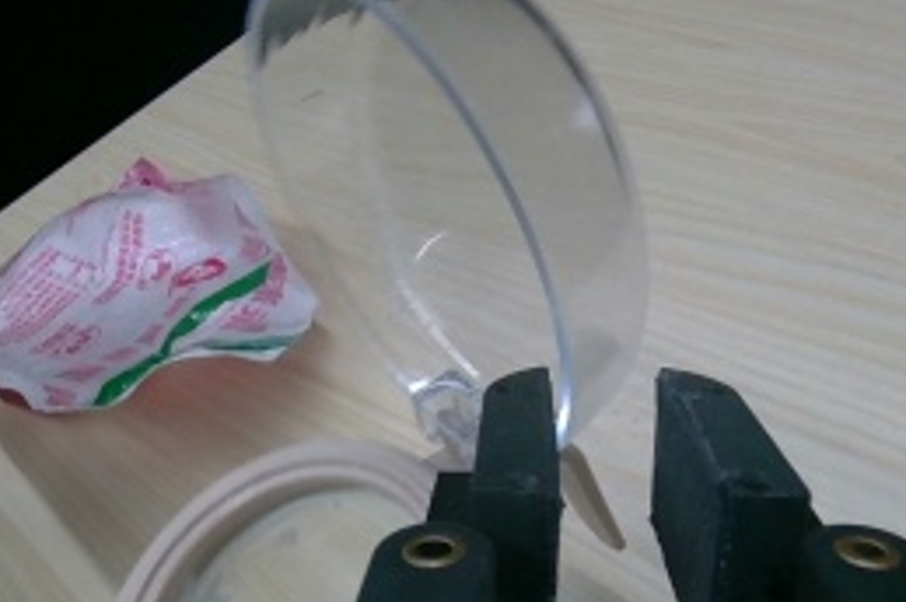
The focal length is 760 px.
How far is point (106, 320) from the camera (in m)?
0.299
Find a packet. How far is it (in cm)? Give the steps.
Position in the image: (155, 281)
Edge pixels: (15, 390), (264, 221)
Apparent size = √((264 − 15)² + (390 − 221)²) = 301 px
True size ≈ 12.2 cm
Depth = focal length × true size ÷ apparent size = 760 × 12.2 ÷ 301 = 30.8 cm
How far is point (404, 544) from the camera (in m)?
0.070
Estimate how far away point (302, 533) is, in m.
0.163
